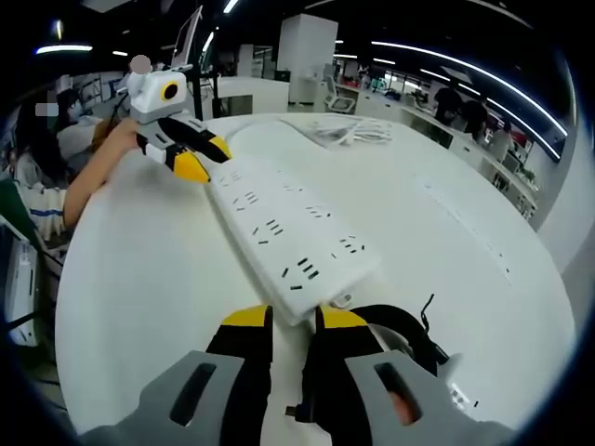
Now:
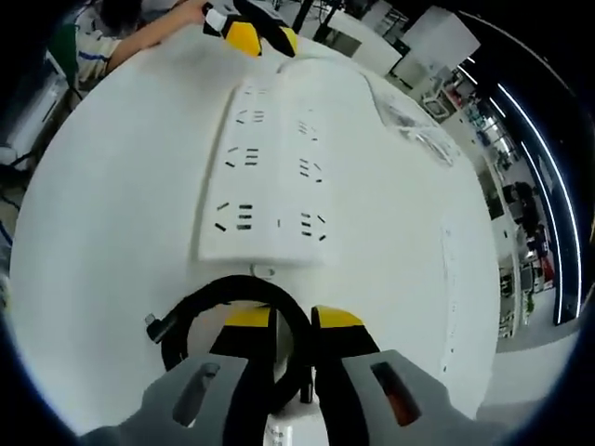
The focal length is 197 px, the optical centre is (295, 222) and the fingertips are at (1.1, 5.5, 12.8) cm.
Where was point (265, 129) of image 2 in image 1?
[264, 203]
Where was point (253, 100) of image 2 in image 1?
[235, 188]
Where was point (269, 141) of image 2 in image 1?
[275, 210]
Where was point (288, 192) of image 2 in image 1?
[319, 234]
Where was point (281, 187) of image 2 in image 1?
[311, 233]
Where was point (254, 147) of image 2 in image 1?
[270, 220]
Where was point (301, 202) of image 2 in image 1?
[332, 234]
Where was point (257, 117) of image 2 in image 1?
[251, 198]
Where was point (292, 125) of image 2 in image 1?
[279, 189]
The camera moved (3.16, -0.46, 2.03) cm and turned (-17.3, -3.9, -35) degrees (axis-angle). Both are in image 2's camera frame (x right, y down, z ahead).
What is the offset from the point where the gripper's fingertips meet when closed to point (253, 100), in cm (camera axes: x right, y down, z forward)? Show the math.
Same point in image 1: (235, 188)
Lens distortion: too large to triangulate
Depth ≈ 16.2 cm
Right of the camera ≈ -4.1 cm
Down from the camera ≈ -11.9 cm
From the fingertips = (right, down, depth) − fingertips = (-4.1, -11.9, 16.2) − (1.1, 5.5, 12.8) = (-5.2, -17.4, 3.4) cm
Between the fingers? no
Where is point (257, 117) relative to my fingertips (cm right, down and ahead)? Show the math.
Same point in image 1: (251, 198)
Lens distortion: too large to triangulate
Depth ≈ 15.2 cm
Right of the camera ≈ -3.2 cm
Down from the camera ≈ -9.2 cm
From the fingertips = (right, down, depth) − fingertips = (-3.2, -9.2, 15.2) − (1.1, 5.5, 12.8) = (-4.3, -14.7, 2.4) cm
Between the fingers? no
